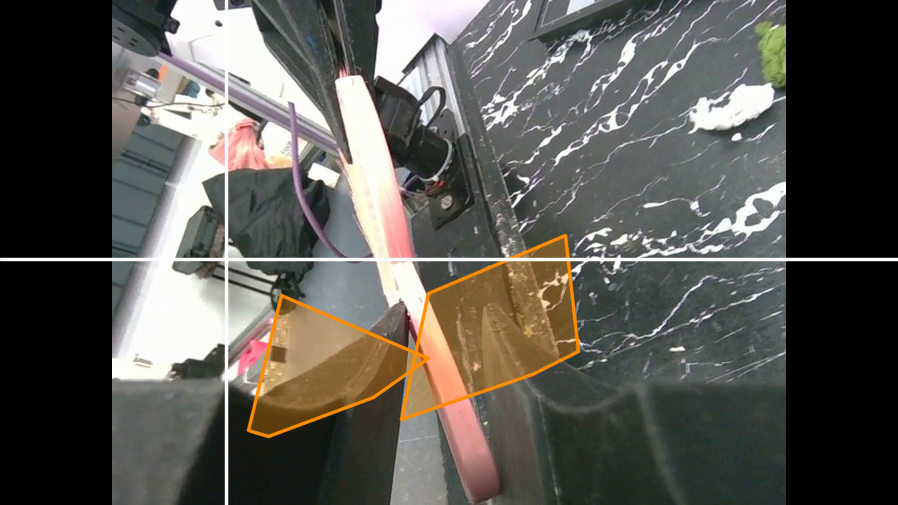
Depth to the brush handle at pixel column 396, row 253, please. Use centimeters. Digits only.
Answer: 14.1
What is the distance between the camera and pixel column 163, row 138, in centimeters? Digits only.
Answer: 259.9
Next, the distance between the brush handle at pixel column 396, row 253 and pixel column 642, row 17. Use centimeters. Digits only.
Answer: 41.5
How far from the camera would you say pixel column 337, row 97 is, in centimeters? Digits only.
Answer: 16.5
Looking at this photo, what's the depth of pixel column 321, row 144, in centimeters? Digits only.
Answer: 78.2
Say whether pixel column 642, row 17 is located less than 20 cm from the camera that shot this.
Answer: no
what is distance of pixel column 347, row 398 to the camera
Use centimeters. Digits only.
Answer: 6.5
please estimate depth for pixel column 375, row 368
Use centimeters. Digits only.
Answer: 8.7
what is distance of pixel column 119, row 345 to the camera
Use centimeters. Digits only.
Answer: 209.3
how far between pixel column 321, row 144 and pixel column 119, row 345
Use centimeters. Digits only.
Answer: 206.4
